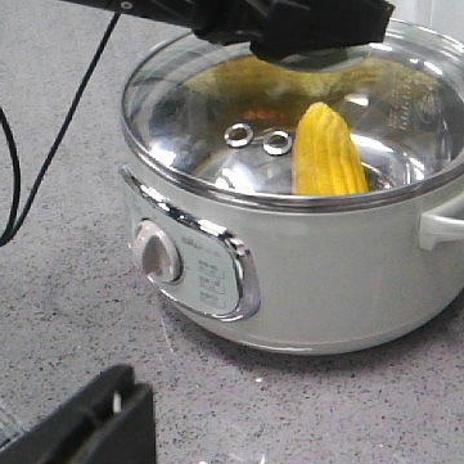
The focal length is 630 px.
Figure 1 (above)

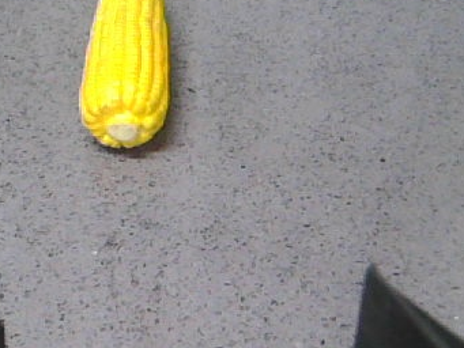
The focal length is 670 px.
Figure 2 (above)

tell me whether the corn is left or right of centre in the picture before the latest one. Right.
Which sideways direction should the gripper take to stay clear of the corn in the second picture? Right.
